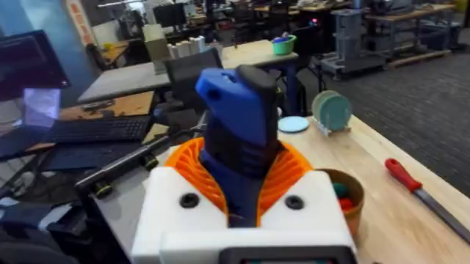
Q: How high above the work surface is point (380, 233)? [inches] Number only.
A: 0.0
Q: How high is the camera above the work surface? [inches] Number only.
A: 18.4
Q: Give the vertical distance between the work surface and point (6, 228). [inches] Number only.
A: 8.1
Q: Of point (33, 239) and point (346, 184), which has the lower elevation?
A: point (346, 184)
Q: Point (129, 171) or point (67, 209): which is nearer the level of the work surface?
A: point (67, 209)
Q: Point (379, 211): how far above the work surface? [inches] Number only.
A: 0.0
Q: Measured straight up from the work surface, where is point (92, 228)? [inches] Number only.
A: 8.5
